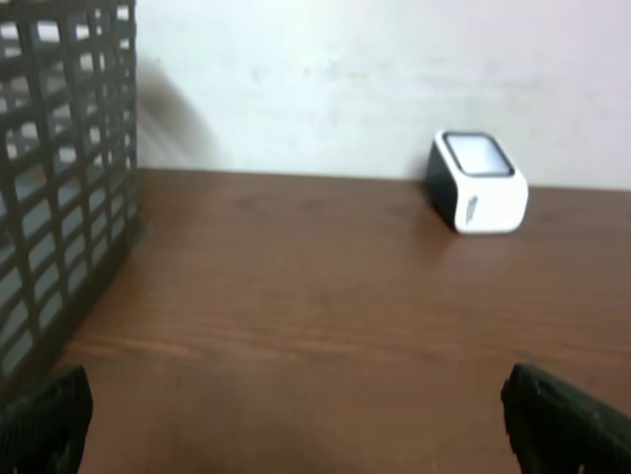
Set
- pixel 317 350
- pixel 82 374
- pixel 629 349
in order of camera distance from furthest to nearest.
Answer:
pixel 629 349
pixel 317 350
pixel 82 374

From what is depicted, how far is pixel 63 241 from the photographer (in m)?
0.272

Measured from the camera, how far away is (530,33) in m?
0.548

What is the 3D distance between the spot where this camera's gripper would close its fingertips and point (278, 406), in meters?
0.207

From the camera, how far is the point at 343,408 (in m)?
0.289

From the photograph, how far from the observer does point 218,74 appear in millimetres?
545

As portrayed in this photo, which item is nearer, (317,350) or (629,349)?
(317,350)

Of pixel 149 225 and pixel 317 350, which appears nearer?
pixel 317 350

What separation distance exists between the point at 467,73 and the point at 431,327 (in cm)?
36.7

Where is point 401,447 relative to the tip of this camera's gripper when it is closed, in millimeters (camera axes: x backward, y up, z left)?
(-174, -98, -60)

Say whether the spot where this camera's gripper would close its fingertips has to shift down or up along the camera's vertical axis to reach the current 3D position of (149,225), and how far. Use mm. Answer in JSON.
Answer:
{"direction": "up", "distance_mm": 46}

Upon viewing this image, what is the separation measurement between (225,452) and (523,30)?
1.901 ft

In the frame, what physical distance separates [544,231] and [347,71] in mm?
317

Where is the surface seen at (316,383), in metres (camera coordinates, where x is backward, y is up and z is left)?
(-0.305, -0.105, 0.000)

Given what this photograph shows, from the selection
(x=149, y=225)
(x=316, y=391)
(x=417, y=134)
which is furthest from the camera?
(x=417, y=134)

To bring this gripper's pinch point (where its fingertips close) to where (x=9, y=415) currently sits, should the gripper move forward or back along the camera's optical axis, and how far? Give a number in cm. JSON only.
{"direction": "back", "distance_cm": 2.4}

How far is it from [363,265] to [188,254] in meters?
0.177

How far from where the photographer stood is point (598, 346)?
364 millimetres

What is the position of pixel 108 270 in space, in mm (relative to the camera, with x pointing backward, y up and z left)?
(-370, -30, 185)

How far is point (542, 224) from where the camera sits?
548 mm

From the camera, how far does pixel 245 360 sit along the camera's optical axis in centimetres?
31.6

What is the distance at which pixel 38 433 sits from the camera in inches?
3.08

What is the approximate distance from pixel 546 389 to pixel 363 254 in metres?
0.371

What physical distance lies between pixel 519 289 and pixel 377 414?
22.0 cm

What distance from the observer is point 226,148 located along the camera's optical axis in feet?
1.959

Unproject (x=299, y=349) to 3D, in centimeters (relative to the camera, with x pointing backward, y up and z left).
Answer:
(-33.0, -8.7, 1.3)
